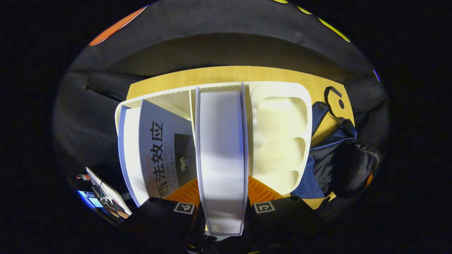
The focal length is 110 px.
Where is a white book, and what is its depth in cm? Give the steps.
Location: (220, 147)
Edges: (197, 161), (247, 159)
Apparent size = sqrt((247 - 197)**2 + (161 - 159)**2) = 50 px
True size ~ 4.2 cm
Depth = focal length * true size / apparent size = 110 * 4.2 / 50 = 9.2 cm
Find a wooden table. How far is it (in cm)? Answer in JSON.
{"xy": [219, 74], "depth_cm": 30.5}
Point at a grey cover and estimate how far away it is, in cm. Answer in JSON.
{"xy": [158, 151], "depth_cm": 9.7}
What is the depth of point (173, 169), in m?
0.120
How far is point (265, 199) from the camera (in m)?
0.074
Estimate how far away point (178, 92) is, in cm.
13.0
